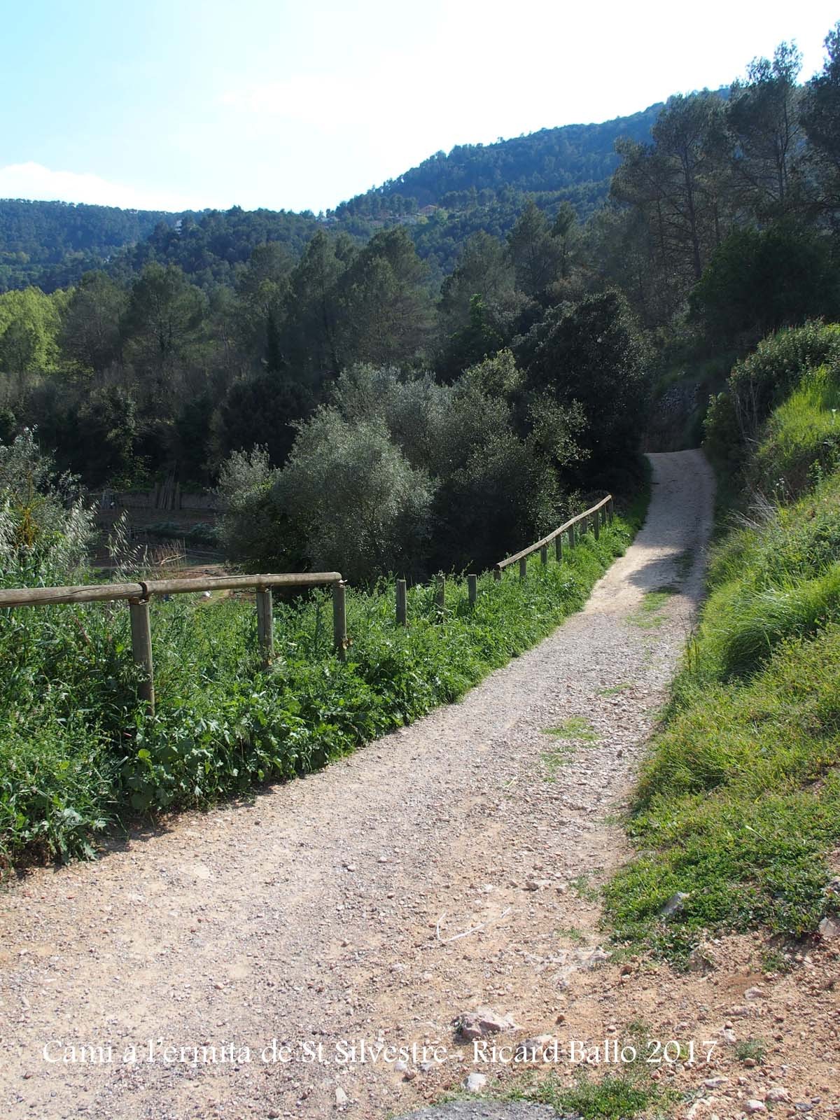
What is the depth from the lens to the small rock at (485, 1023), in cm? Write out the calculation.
Opposite edges: (454, 1030), (511, 1016)
Real size across the view ≈ 25.1 cm
Size in pixels = √((511 - 454)² + (1030 - 1016)²) = 59 px
Focal length ≈ 810 px
Distance = focal length × real size / size in pixels = 810 × 25.1 / 59 = 344.6 cm
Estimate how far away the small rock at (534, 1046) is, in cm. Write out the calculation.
Opposite edges: (517, 1062), (545, 1034)
Real size across the view ≈ 15.8 cm
Size in pixels = √((545 - 517)² + (1062 - 1034)²) = 40 px
Distance = focal length × real size / size in pixels = 810 × 15.8 / 40 = 319.9 cm
